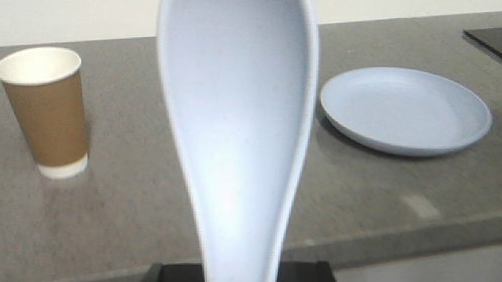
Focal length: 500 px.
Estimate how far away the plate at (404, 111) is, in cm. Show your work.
Physical size ≈ 22.0 cm
Edges: (322, 100), (491, 124)
Size in the image = sqrt((491 - 322)^2 + (124 - 100)^2) = 171 px
Distance = focal length * physical size / size in the image = 500 * 22.0 / 171 = 64.3 cm
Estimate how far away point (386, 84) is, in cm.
76.3
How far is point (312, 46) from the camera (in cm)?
11.3
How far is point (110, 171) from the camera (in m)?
0.601
